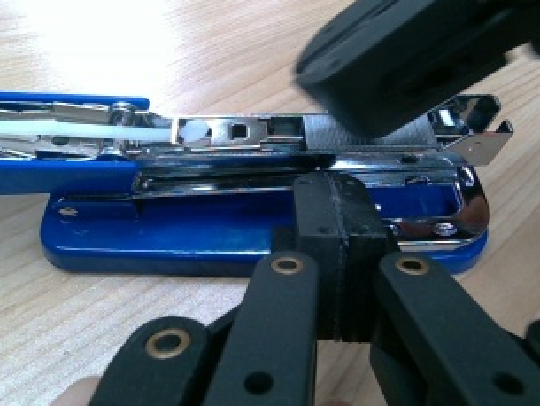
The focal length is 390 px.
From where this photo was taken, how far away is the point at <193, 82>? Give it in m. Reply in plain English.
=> The distance from the camera to the point at <193, 82> is 0.160 metres.
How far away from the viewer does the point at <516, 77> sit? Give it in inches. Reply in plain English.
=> In this image, the depth of the point at <516, 77> is roughly 7.0 inches.
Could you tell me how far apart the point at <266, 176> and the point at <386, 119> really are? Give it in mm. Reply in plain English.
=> distance from the point at <266, 176> to the point at <386, 119> is roughly 34 millimetres
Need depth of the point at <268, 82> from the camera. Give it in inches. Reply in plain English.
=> From the viewpoint of this photo, the point at <268, 82> is 6.4 inches away.
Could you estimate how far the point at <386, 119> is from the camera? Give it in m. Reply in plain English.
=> Seen from the camera, the point at <386, 119> lies at a depth of 0.084 metres.
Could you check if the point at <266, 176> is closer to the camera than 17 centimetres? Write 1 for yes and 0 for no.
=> 1
